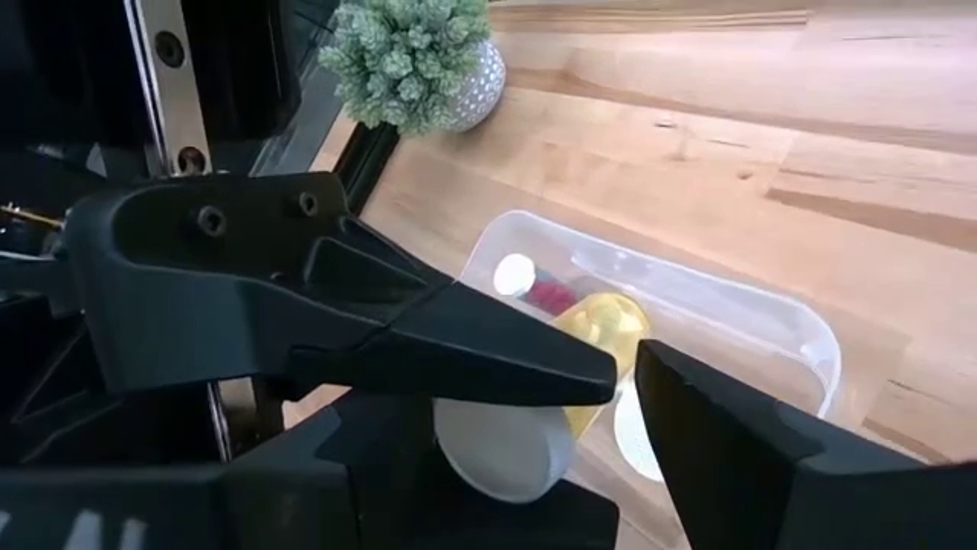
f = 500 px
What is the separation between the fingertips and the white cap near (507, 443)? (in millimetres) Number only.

24

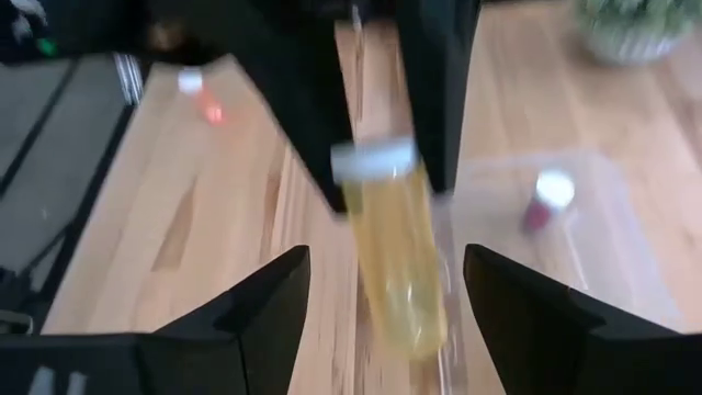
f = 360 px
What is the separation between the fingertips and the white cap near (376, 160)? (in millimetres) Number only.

32

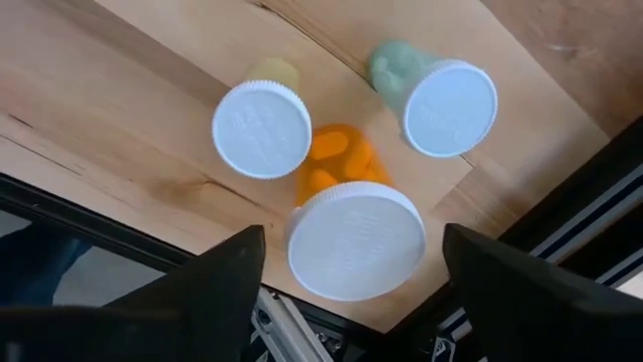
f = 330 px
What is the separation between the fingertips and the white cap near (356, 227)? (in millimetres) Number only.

10

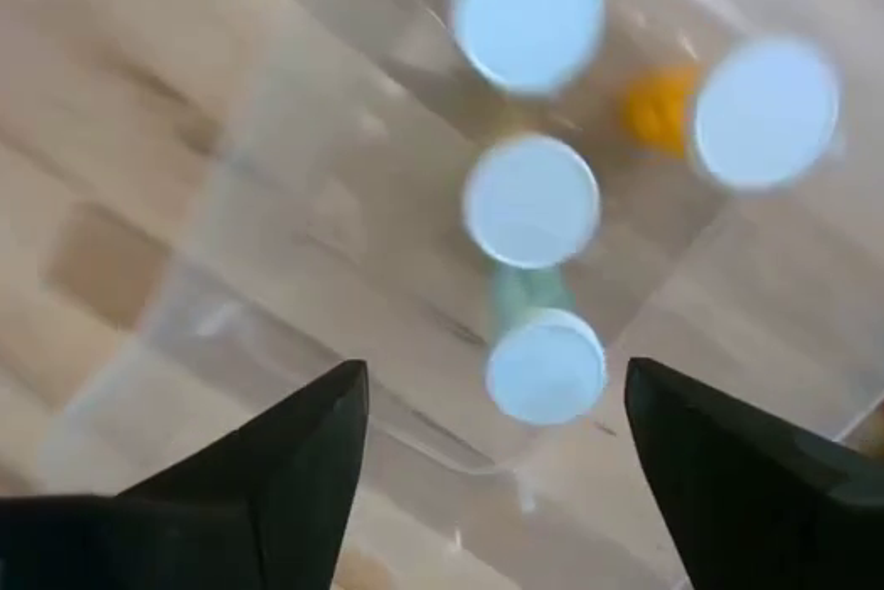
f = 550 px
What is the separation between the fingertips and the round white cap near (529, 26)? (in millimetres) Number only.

66

